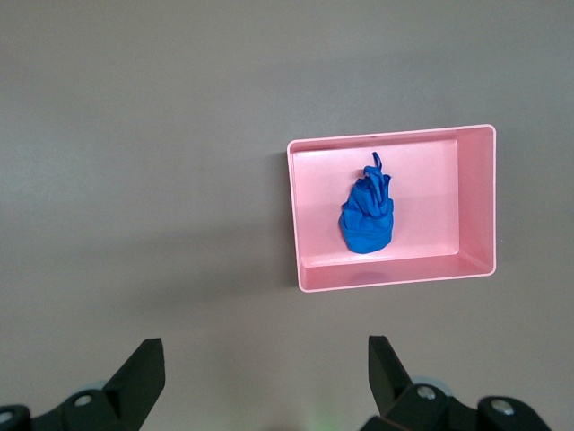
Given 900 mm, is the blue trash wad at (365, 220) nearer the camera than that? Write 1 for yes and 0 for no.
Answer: 1
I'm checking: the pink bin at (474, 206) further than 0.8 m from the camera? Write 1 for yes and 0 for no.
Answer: 0
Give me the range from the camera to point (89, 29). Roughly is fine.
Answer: ~58 cm
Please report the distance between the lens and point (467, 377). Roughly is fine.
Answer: ~69 cm
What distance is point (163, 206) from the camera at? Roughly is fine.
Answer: ~63 cm
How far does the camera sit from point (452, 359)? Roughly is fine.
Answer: ~68 cm
